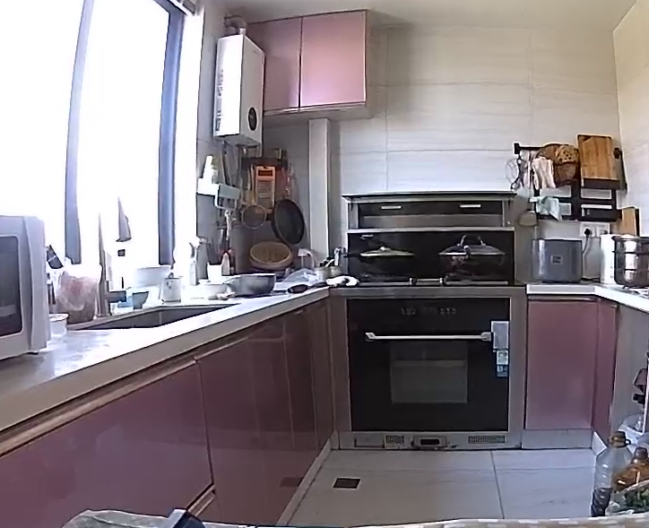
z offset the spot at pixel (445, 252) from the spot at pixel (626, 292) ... 2.4ft
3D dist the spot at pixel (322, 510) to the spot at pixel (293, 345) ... 2.1ft
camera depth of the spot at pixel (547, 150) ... 9.3ft
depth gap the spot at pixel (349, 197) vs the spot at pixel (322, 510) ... 3.5ft
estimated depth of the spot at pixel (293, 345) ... 7.0ft
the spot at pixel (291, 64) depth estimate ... 9.6ft
